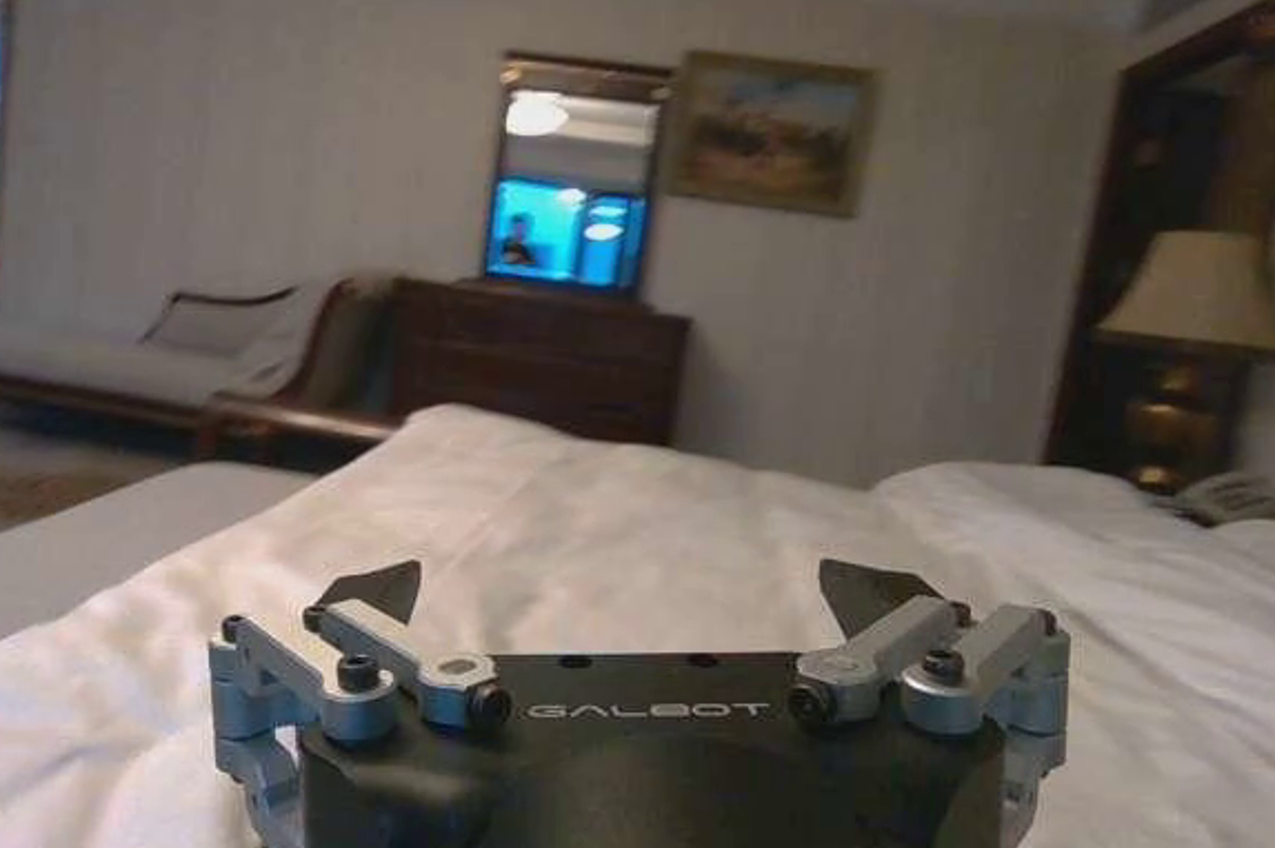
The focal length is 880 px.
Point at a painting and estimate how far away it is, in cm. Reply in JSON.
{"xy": [765, 132], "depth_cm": 357.8}
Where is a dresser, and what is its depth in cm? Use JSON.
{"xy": [583, 365], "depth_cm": 326.9}
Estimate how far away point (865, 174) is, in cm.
355.6
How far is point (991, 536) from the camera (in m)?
1.353
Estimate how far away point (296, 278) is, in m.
3.820
